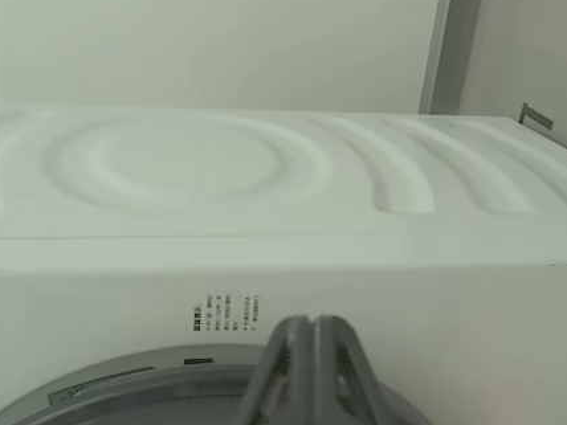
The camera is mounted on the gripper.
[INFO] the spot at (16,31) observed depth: 91 centimeters
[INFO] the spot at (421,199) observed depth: 58 centimeters
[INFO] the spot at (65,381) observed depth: 44 centimeters
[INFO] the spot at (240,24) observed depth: 95 centimeters
